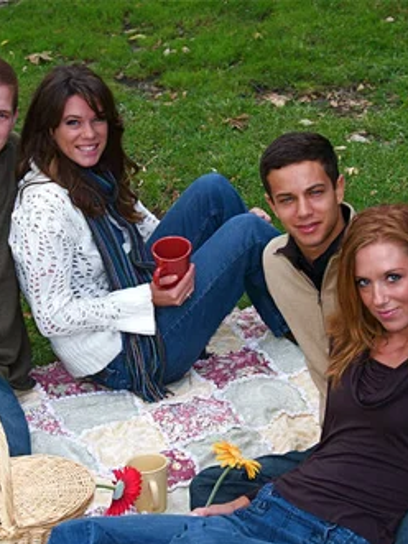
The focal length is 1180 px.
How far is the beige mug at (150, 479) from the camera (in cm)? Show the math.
Edge pixels: (148, 453), (148, 513)
Physical span ≈ 22.8 cm
Apparent span = 513 − 453 = 60 px
Distance = focal length × physical span ÷ apparent span = 1180 × 22.8 ÷ 60 = 448.4 cm
